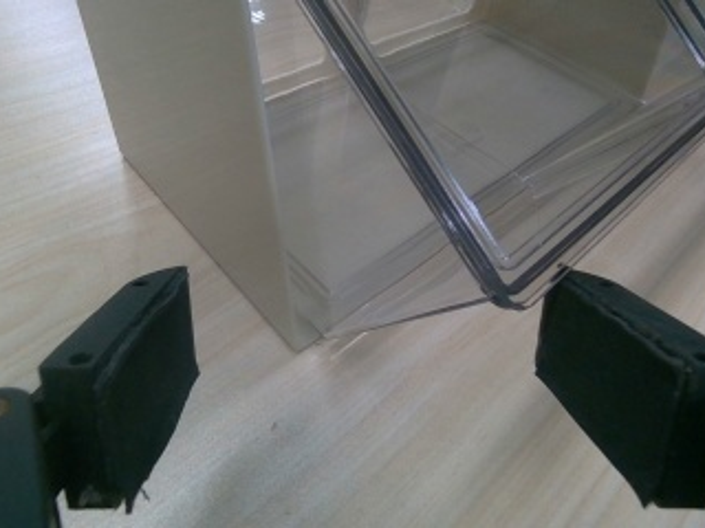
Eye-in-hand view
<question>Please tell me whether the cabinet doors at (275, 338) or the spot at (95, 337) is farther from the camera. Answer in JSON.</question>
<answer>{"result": null}</answer>
<question>Not the pixel distance, the real one: how far is the spot at (653, 350) from the cream side wall at (194, 144)? (Unit: cm) Answer in JSON.</question>
<answer>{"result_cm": 12.3}</answer>
<question>From the camera's point of view, is the spot at (697, 320) or the spot at (9, 38) farther away? Answer in JSON.</question>
<answer>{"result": "spot at (9, 38)"}</answer>
<question>Identify the one closer to the camera: the spot at (435, 357) or the spot at (175, 493). Answer in JSON.</question>
<answer>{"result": "spot at (175, 493)"}</answer>
